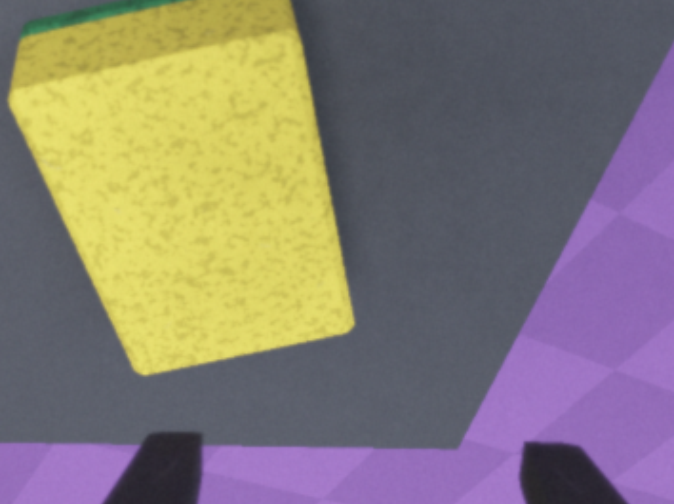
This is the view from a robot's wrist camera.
To grasp the sponge, the jaws have to slide left.
To line the gripper up with the surface at 556,324, it needs to move 7.5 centimetres right.
The gripper is lined up with the surface at 303,35 once it moves 0.9 centimetres left and 4.0 centimetres up.
From where the picture was taken, the surface at 556,324 is about 29.7 centimetres away.
Viewed through the wrist-mounted camera, the sponge is displaced vertically from the gripper's boresight by 1.7 centimetres up.
The sponge is at a depth of 19.6 centimetres.
